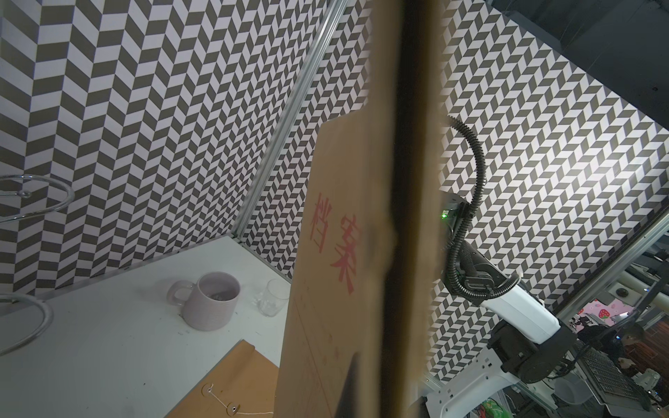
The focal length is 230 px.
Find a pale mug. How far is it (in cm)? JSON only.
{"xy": [213, 300], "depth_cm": 49.9}
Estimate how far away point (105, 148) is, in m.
0.385
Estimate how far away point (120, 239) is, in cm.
49.8
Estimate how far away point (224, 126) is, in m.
0.565
